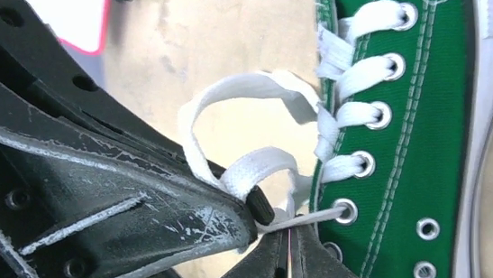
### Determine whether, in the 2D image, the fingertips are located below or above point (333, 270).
Above

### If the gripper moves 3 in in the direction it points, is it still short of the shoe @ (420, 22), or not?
No

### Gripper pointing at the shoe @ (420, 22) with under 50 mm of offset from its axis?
No

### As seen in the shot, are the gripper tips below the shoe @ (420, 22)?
Yes

